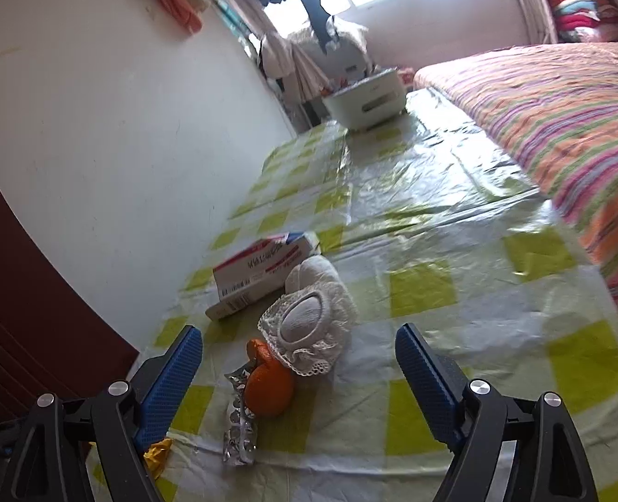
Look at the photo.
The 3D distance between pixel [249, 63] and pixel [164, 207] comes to 114 cm.
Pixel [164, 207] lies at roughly 70 cm from the camera.
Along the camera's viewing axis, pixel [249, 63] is 134 cm out.
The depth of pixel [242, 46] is 131 cm.
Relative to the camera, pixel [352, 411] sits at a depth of 17 cm.
